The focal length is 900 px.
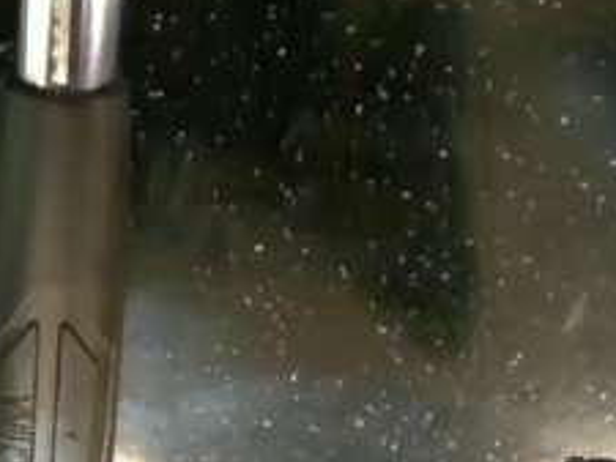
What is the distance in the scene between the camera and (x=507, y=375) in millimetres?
118

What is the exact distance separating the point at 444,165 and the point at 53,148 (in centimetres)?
4.4

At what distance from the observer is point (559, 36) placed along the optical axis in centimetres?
10.0

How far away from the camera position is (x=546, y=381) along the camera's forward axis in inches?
4.71

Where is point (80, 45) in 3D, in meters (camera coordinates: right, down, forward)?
(-0.022, -0.018, 0.083)

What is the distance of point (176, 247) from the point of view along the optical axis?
102 mm

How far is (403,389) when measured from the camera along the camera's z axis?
0.382 ft

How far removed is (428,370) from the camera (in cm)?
11.6

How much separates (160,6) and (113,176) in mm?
18

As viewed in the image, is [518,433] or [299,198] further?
[518,433]

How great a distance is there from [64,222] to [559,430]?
0.072 meters

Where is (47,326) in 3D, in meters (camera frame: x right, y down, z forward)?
(-0.027, 0.010, 0.089)

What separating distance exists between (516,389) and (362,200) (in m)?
0.034

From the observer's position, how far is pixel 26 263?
8.7 cm

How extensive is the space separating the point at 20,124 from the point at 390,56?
0.130ft

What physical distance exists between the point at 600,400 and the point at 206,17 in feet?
0.232

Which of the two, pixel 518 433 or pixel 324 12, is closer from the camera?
pixel 324 12

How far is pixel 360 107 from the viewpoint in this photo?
0.099 metres

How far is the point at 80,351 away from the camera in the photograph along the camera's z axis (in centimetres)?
9.1

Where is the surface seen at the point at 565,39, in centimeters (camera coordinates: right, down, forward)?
(2.7, -2.0, 10.1)
